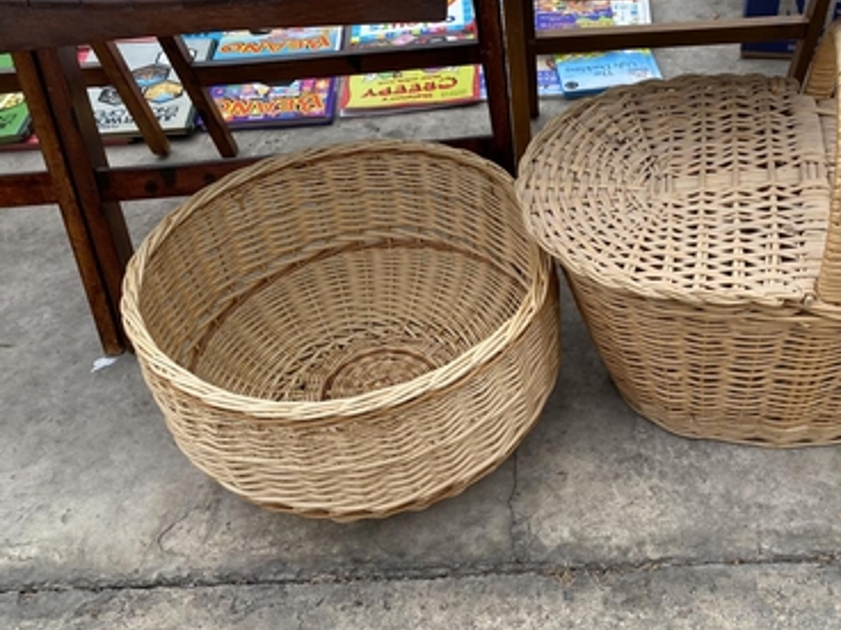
Operator: What's the spatial distance between the basket rim @ (343,402) and the chair leg @ (76,204)?
Robot: That's roughly 46 cm.
Operator: Quick one: the basket rim @ (343,402) or the chair leg @ (76,204), which is farther out from the camera?
Robot: The chair leg lies farther out.
Operator: I need to know if the point at (135,544) is closer than 200 cm to the camera. True or false?
Robot: True.
Operator: Compared with the point at (700,336), is the point at (341,206) closer to the camera? True or false?
Robot: False.
Operator: I want to know how far the point at (586,247) is from the camera.
Robot: 125 cm or so.
